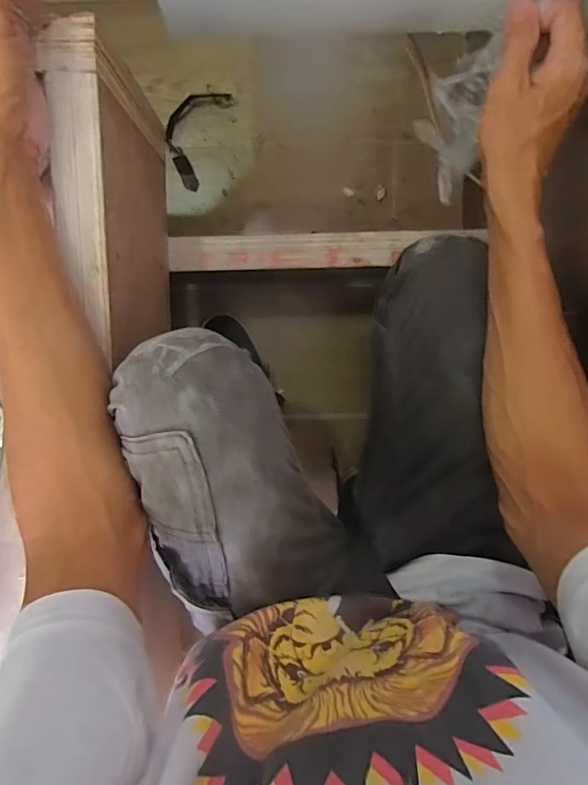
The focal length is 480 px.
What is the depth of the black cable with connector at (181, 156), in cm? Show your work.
Edges: (228, 93), (187, 190)
Real span ≈ 15.2 cm
Apparent span = √((228 − 187)² + (190 − 93)²) = 105 px
Depth = focal length × real span ÷ apparent span = 480 × 15.2 ÷ 105 = 69.5 cm
